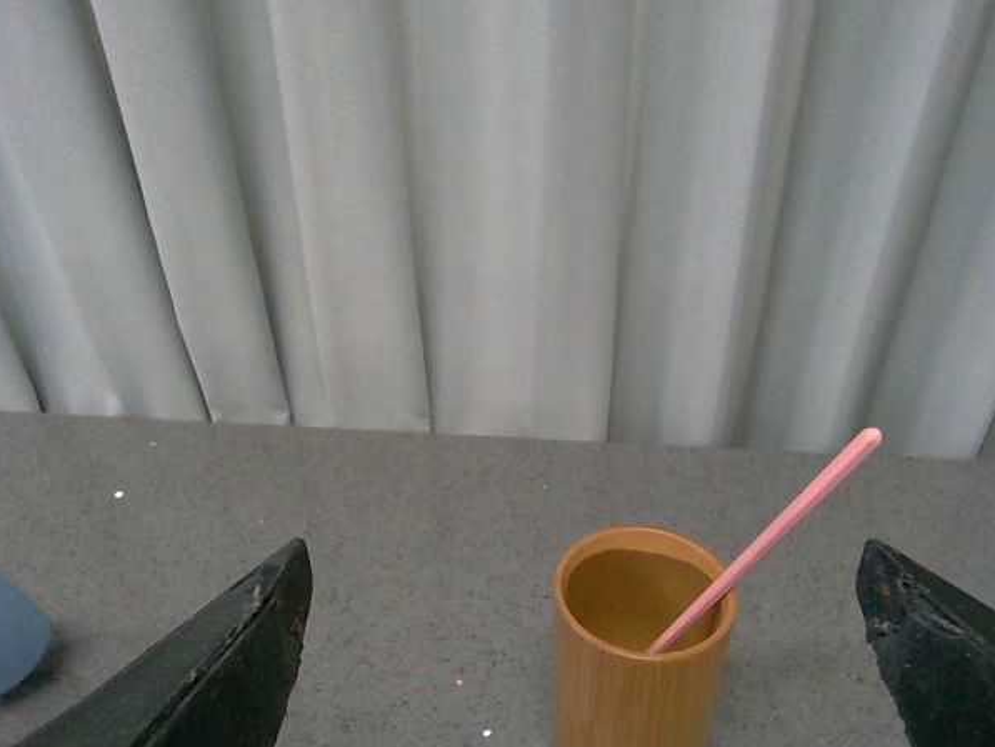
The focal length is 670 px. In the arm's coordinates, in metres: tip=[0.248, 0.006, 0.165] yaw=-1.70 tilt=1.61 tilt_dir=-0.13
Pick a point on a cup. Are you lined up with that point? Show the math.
Cup: at (634, 712)
Where the gripper would land if lowered straight down: below the picture
Error right in the picture: about 0.038 m
Error up in the picture: about 0.120 m
Picture right, in the arm's axes = (cos(yaw), sin(yaw)) = (cos(-1.70), sin(-1.70)) = (-0.129, -0.992)
Picture up, in the arm's axes = (-sin(yaw), cos(yaw)) = (0.992, -0.129)
Move = error right * picture right + error up * picture up = 0.038 * (-0.129, -0.992) + 0.120 * (0.992, -0.129) = (0.114, -0.053) m
Target = tip + move = (0.248, 0.006) + (0.114, -0.053) = (0.362, -0.047) m
Distance to move = sqrt(0.114^2 + (-0.053)^2) = 0.126 m
Lined up (within 0.02 m)? 0.126 >= 0.02, so no
